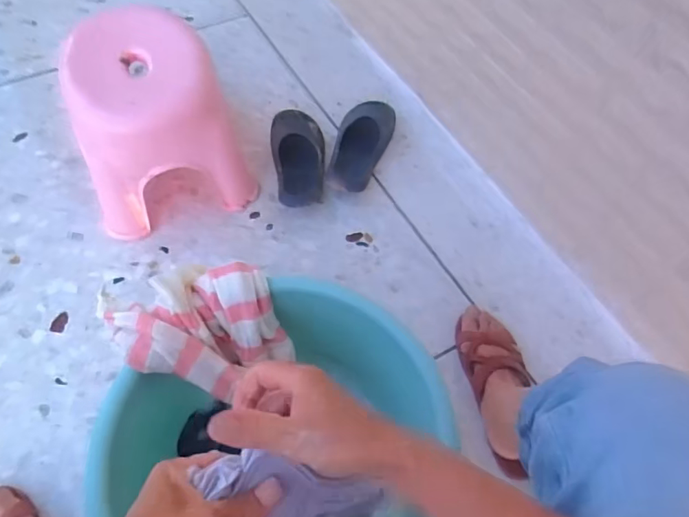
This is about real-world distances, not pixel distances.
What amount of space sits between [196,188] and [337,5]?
1.946 feet

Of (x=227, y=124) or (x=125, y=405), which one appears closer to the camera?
(x=125, y=405)

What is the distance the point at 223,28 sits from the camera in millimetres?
1219

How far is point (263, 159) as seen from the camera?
3.267 ft

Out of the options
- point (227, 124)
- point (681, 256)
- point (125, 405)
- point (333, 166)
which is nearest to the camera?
point (125, 405)

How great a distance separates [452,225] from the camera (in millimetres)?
972

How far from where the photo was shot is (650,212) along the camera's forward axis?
2.379ft

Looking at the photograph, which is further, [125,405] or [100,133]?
[100,133]

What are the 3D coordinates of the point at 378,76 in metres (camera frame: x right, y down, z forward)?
(0.075, -0.400, 1.141)

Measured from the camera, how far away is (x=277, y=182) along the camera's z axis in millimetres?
970

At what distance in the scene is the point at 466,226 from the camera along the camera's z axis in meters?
0.968

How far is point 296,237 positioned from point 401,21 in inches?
19.80

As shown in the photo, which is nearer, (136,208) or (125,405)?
(125,405)

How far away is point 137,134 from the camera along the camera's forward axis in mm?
775

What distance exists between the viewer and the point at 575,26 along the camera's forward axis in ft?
2.306

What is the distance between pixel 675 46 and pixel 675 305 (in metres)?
0.362

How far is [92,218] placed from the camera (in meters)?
0.908

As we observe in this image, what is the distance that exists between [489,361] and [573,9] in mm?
502

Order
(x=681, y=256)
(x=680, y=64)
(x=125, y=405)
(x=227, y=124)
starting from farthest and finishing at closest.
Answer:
(x=227, y=124), (x=681, y=256), (x=680, y=64), (x=125, y=405)

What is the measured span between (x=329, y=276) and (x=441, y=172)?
1.073 ft

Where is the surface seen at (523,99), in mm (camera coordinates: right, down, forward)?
(289, -257, 836)

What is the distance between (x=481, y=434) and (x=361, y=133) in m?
0.559

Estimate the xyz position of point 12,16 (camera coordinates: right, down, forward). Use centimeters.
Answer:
(-74.3, -54.1, 116.1)
